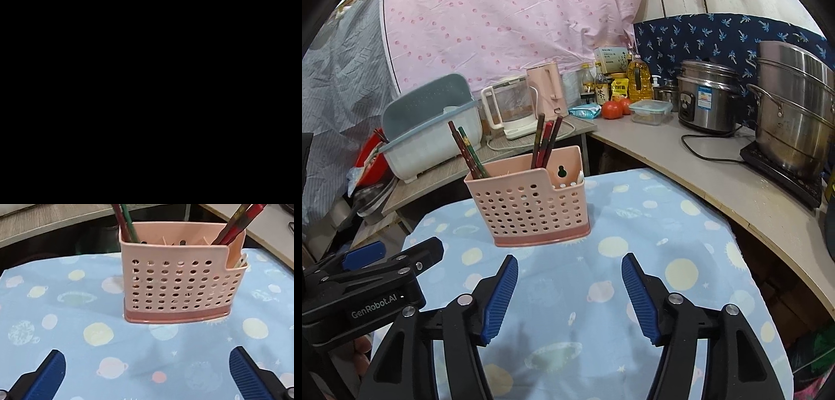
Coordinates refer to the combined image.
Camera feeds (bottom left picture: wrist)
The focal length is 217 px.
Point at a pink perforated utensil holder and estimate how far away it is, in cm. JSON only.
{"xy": [181, 284], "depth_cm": 29.3}
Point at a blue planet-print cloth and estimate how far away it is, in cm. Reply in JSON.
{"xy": [110, 394], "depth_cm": 25.4}
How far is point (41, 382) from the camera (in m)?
0.08
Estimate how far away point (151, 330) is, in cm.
33.3
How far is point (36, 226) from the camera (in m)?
0.46
